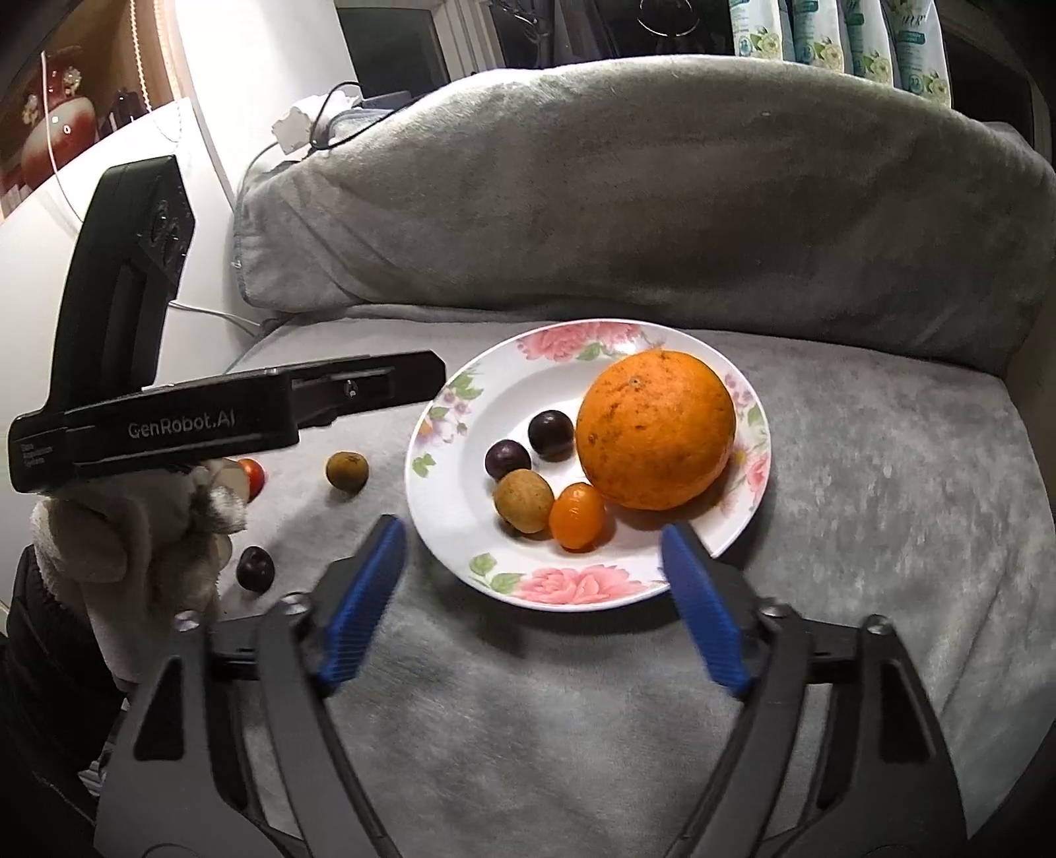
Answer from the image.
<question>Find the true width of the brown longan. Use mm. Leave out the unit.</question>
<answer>28</answer>
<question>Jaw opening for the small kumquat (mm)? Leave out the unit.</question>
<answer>28</answer>
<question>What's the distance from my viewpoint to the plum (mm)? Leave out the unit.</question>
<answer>184</answer>
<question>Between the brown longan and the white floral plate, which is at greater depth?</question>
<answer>white floral plate</answer>
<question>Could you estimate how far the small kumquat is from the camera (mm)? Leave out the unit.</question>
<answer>168</answer>
